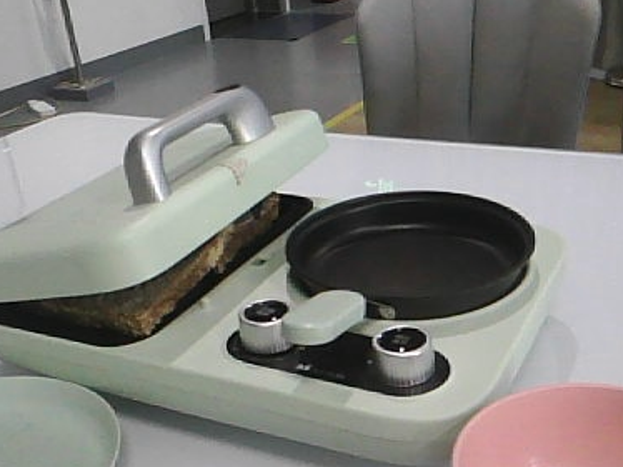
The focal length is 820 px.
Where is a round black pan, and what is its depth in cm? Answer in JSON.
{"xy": [427, 256], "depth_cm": 57.2}
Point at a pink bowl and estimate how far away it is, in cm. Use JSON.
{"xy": [542, 436], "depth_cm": 41.4}
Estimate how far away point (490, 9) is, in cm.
171.4
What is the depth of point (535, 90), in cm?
170.4
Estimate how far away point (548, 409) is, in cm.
41.5
